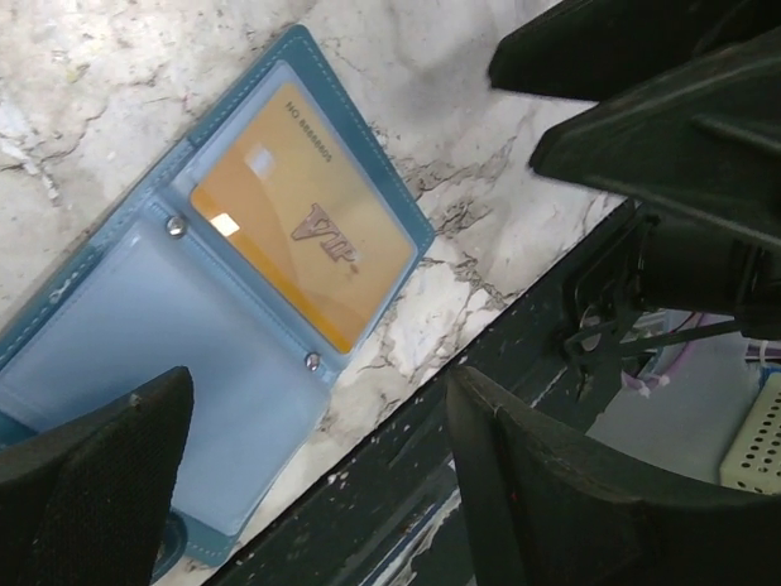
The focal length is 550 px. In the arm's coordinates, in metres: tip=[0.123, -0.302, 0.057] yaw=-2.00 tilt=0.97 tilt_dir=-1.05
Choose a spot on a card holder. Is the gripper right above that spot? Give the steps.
Card holder: at (234, 278)
Spot straight below the gripper: (240, 353)
Error right in the picture: about -0.002 m
Error up in the picture: about 0.026 m
Picture right, in the arm's axes = (cos(yaw), sin(yaw)) = (cos(-2.00), sin(-2.00)) = (-0.416, -0.909)
Picture up, in the arm's axes = (-sin(yaw), cos(yaw)) = (0.909, -0.416)
Move = error right * picture right + error up * picture up = -0.002 * (-0.416, -0.909) + 0.026 * (0.909, -0.416) = (0.024, -0.009) m
Goal = tip + move = (0.123, -0.302) + (0.024, -0.009) = (0.147, -0.311) m
Distance to move = sqrt(0.024^2 + (-0.009)^2) = 0.026 m
Lined up (within 0.02 m)? 0.026 >= 0.02, so no
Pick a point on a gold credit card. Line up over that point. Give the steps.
Gold credit card: at (286, 198)
Spot straight below the gripper: (240, 353)
Error right in the picture: about 0.017 m
Error up in the picture: about 0.051 m
Picture right, in the arm's axes = (cos(yaw), sin(yaw)) = (cos(-2.00), sin(-2.00)) = (-0.416, -0.909)
Picture up, in the arm's axes = (-sin(yaw), cos(yaw)) = (0.909, -0.416)
Move = error right * picture right + error up * picture up = 0.017 * (-0.416, -0.909) + 0.051 * (0.909, -0.416) = (0.039, -0.037) m
Goal = tip + move = (0.123, -0.302) + (0.039, -0.037) = (0.162, -0.339) m
Distance to move = sqrt(0.039^2 + (-0.037)^2) = 0.054 m
Lined up before moving (within 0.02 m)? 0.054 >= 0.02, so no
